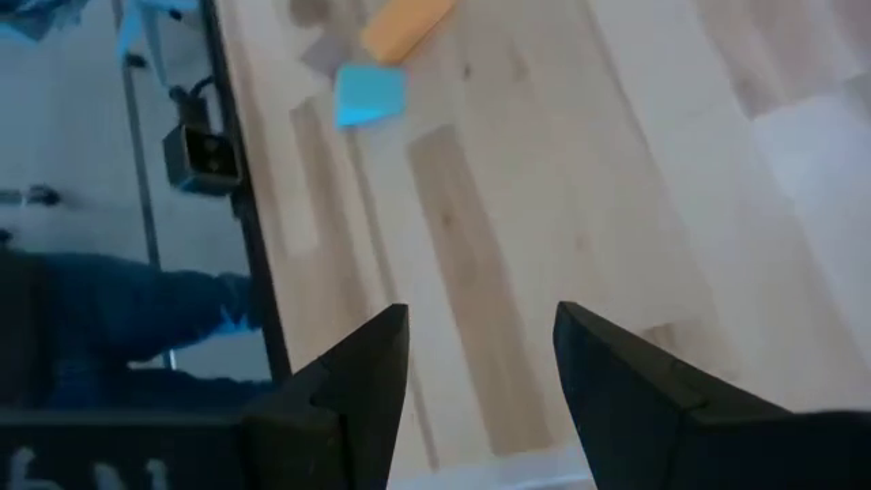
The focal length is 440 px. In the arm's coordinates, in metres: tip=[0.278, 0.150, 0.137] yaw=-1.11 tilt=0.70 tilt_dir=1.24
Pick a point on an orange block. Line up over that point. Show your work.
Orange block: pixel (406, 19)
Going straight down, the gripper lands at: (599, 311)
Gap right in the picture ≈ -0.106 m
Gap up in the picture ≈ 0.184 m
Picture right, in the arm's axes = (cos(yaw), sin(yaw)) = (cos(-1.11), sin(-1.11)) = (0.445, -0.896)
Picture up, in the arm's axes = (-sin(yaw), cos(yaw)) = (0.896, 0.445)
Move = gap right · picture right + gap up · picture up = -0.106 · (0.445, -0.896) + 0.184 · (0.896, 0.445) = (0.118, 0.177) m
Goal = tip + move = (0.278, 0.150) + (0.118, 0.177) = (0.396, 0.327) m
Distance to move = √(0.118² + 0.177²) = 0.213 m
Lined up already (within 0.02 m)? 0.213 ≥ 0.02, so no
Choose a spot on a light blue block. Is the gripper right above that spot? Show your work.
Light blue block: pixel (370, 86)
Going straight down, the gripper lands at: (599, 311)
Gap right in the picture ≈ -0.134 m
Gap up in the picture ≈ 0.146 m
Picture right, in the arm's axes = (cos(yaw), sin(yaw)) = (cos(-1.11), sin(-1.11)) = (0.445, -0.896)
Picture up, in the arm's axes = (-sin(yaw), cos(yaw)) = (0.896, 0.445)
Move = gap right · picture right + gap up · picture up = -0.134 · (0.445, -0.896) + 0.146 · (0.896, 0.445) = (0.071, 0.185) m
Goal = tip + move = (0.278, 0.150) + (0.071, 0.185) = (0.349, 0.335) m
Distance to move = √(0.071² + 0.185²) = 0.198 m
Lined up (within 0.02 m)? 0.198 ≥ 0.02, so no
